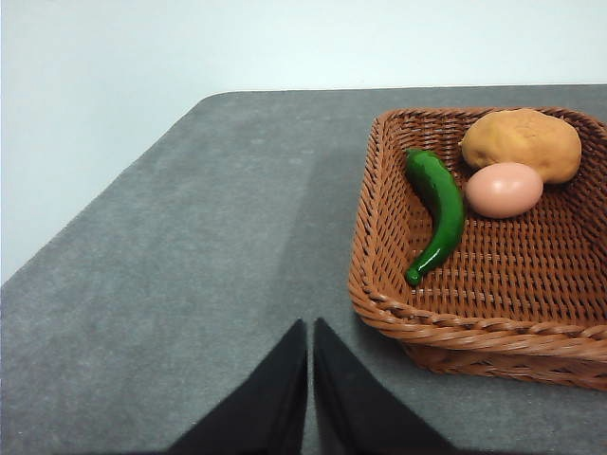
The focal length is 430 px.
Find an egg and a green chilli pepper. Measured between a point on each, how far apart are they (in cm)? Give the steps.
Egg: pixel (503, 190), depth ≈ 32.7 cm
Green chilli pepper: pixel (431, 179), depth ≈ 35.3 cm
Gap across the image ≈ 4.8 cm
Depth gap = 35.3 - 32.7 = 2.6 cm
Distance = √(gap across the image² + depth gap²) = √(4.8² + 2.6²) = 5.5 cm
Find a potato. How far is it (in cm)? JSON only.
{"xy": [532, 137], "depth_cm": 35.1}
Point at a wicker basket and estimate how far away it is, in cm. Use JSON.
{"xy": [513, 307], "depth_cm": 27.1}
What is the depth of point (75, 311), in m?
0.305
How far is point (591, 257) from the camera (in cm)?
30.4
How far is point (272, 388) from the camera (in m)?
0.085
